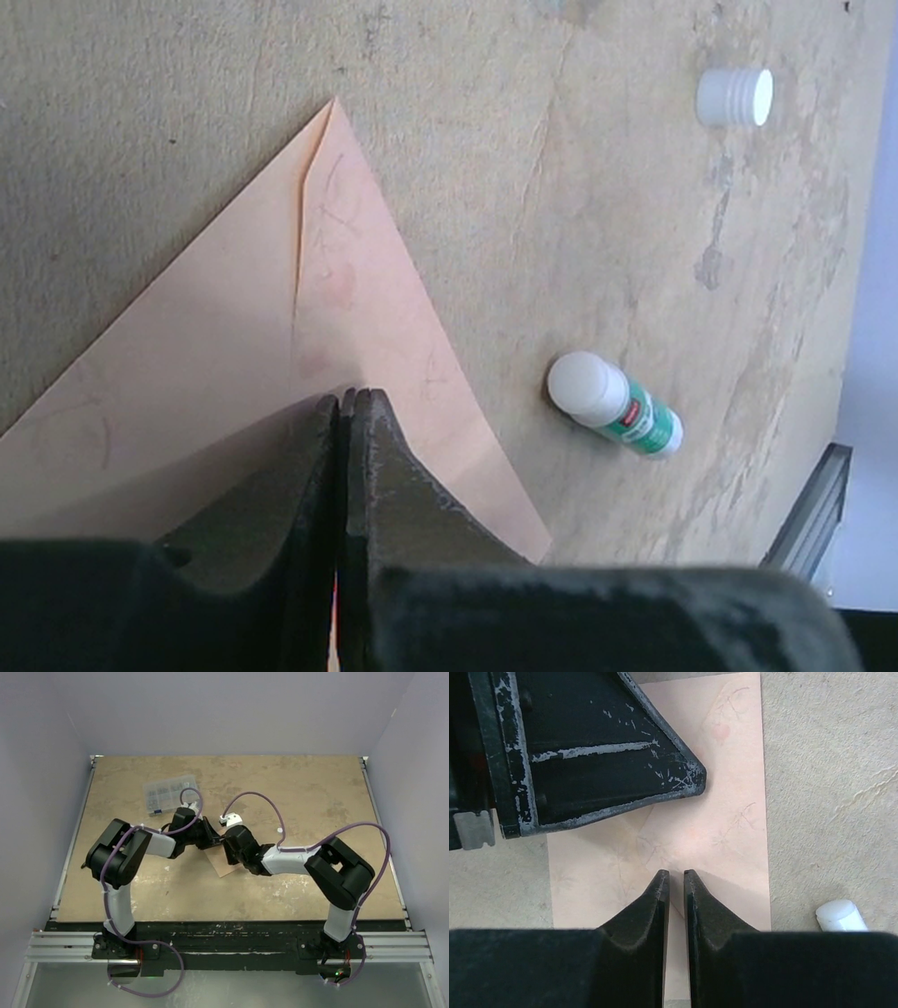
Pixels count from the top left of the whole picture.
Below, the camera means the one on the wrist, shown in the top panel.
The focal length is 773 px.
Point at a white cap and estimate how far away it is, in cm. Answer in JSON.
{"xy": [737, 98], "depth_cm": 26.7}
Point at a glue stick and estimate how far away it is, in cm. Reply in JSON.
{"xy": [613, 402], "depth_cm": 21.6}
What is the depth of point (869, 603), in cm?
70.5
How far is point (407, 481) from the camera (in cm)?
9.7
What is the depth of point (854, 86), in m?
0.47
